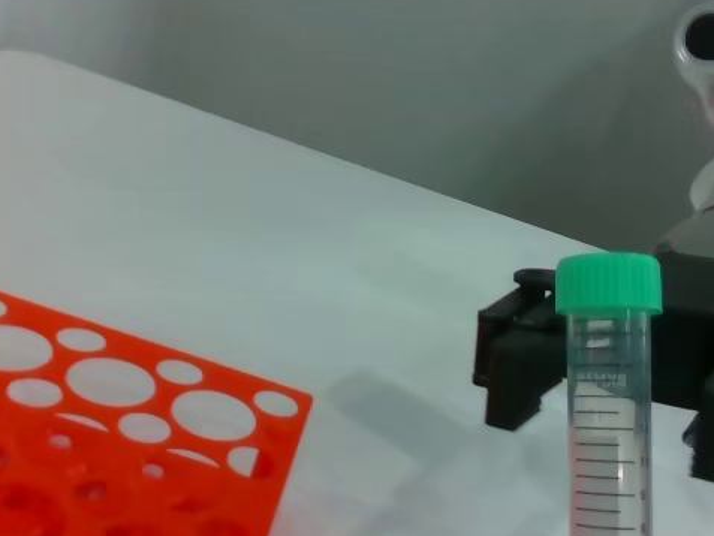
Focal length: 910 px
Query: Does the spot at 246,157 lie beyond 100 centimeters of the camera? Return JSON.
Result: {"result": false}
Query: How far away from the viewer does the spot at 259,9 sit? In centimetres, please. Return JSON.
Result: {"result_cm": 91.7}
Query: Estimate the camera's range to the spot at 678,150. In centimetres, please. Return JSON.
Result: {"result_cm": 93.0}
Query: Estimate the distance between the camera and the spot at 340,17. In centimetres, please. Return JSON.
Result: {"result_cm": 91.1}
